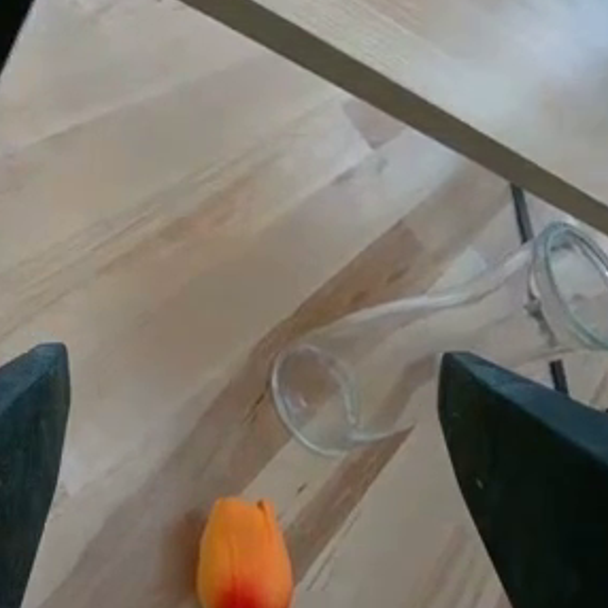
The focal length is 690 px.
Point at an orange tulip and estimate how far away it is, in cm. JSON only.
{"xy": [243, 558], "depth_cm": 25.1}
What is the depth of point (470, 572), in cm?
34.4
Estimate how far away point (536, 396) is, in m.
0.088
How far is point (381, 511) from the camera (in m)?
0.331
